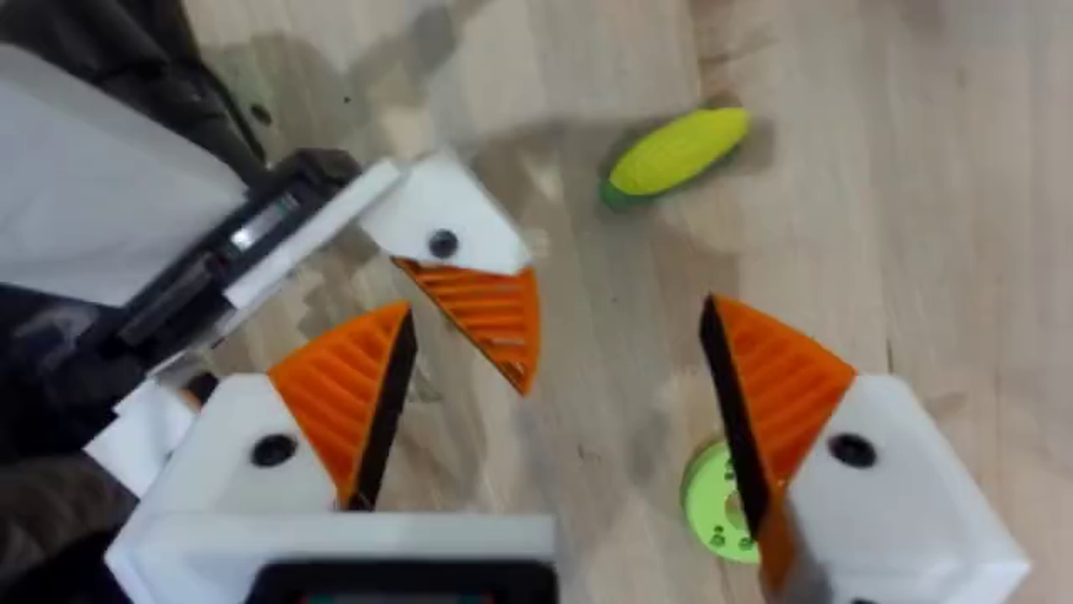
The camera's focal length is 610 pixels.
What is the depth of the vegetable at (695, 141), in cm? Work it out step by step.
Actual span ≈ 9.5 cm
Edges: (599, 194), (748, 113)
Span in the image = √((748 - 599)² + (194 - 113)²) = 170 px
Distance from the camera = focal length × actual span / span in the image = 610 × 9.5 / 170 = 34.1 cm
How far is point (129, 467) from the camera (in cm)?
22.4
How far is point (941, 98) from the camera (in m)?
0.359
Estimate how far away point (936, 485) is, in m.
0.111
